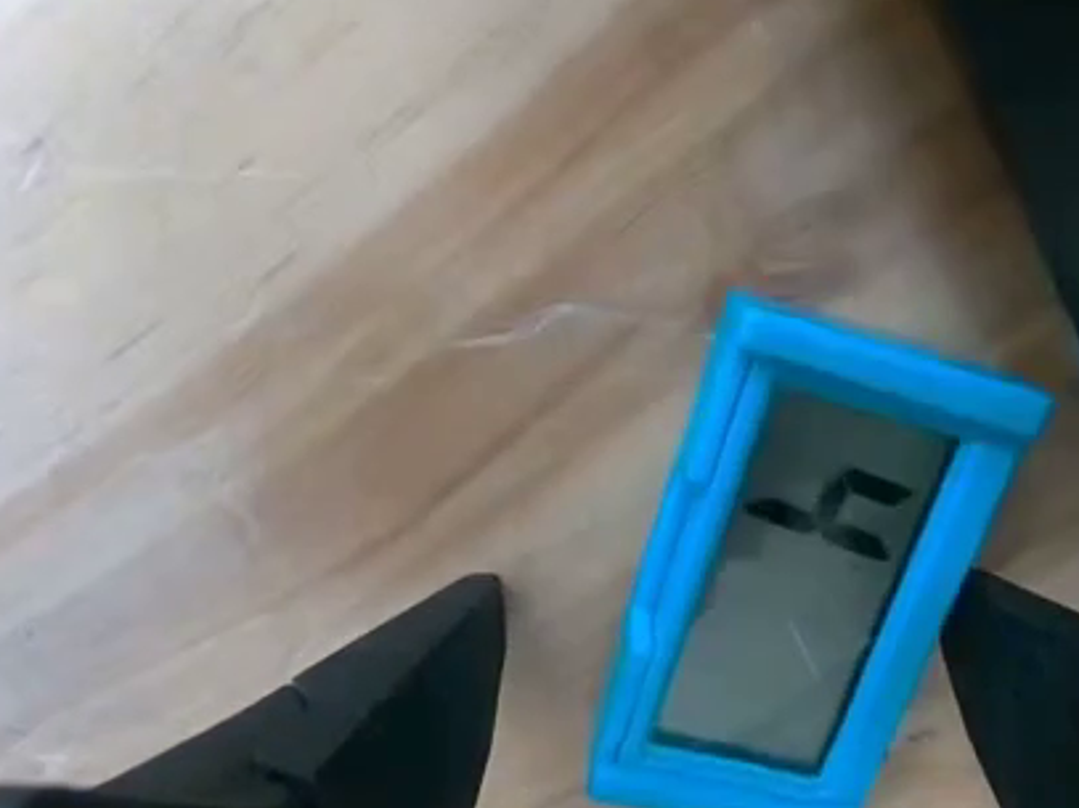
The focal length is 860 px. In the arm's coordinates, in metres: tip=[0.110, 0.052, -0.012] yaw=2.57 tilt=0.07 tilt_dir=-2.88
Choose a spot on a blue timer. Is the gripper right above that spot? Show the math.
Blue timer: at (815, 576)
Spot straight below the gripper: (741, 600)
Offset right in the picture ~ 0.009 m
Offset up in the picture ~ 0.005 m
Picture right, in the arm's axes = (cos(yaw), sin(yaw)) = (cos(2.57), sin(2.57)) = (-0.841, 0.541)
Picture up, in the arm's axes = (-sin(yaw), cos(yaw)) = (-0.541, -0.841)
Move = offset right * picture right + offset up * picture up = 0.009 * (-0.841, 0.541) + 0.005 * (-0.541, -0.841) = (-0.010, 0.001) m
Goal = tip + move = (0.110, 0.052) + (-0.010, 0.001) = (0.100, 0.053) m
Distance to move = sqrt((-0.010)**2 + 0.001**2) = 0.010 m
Lined up (within 0.02 m)? 0.010 < 0.02, so yes
